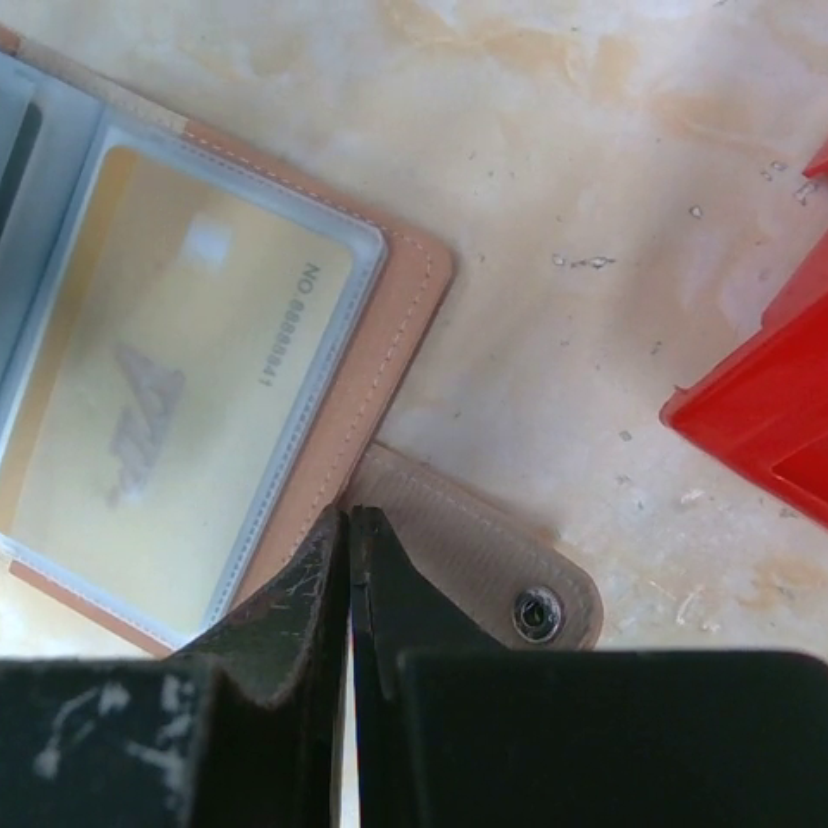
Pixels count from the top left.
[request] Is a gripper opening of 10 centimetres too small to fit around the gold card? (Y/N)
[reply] N.
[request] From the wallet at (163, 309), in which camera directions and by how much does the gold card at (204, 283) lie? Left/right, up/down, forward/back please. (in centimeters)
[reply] Right 0.9 centimetres, up 0.5 centimetres, back 0.2 centimetres.
